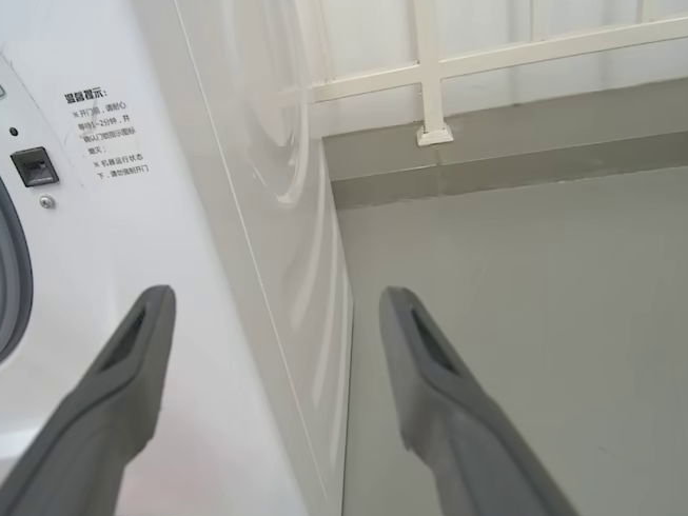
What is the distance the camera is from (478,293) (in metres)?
0.81

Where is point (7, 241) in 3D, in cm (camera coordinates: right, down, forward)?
(-21.0, -0.9, 29.3)

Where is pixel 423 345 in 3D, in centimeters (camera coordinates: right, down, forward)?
(1.3, 1.5, 9.6)

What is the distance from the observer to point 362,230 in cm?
100.5

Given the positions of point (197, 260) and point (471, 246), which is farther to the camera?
point (471, 246)

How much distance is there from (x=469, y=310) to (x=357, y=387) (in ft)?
0.67

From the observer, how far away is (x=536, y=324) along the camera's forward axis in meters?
0.74

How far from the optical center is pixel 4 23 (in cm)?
20.2

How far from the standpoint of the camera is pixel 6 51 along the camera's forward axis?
0.21 metres

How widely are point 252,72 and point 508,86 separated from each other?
3.011 ft

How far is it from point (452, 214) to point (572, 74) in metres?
0.43

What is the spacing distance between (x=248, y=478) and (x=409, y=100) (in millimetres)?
893

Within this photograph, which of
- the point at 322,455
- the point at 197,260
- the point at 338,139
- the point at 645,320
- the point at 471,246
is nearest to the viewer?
the point at 197,260

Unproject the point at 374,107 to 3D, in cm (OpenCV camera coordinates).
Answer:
(6.0, -32.1, 111.3)

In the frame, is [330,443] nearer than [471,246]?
Yes

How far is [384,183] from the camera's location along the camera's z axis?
41.01 inches

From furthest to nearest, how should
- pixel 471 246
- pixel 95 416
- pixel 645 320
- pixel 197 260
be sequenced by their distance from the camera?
pixel 471 246
pixel 645 320
pixel 197 260
pixel 95 416

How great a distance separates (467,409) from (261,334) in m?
0.27

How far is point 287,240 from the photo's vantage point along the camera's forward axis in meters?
0.42

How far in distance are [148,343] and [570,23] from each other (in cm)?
115.1

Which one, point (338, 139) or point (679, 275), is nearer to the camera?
point (679, 275)

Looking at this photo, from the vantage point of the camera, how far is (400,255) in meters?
0.92

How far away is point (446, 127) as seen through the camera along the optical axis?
108.8cm
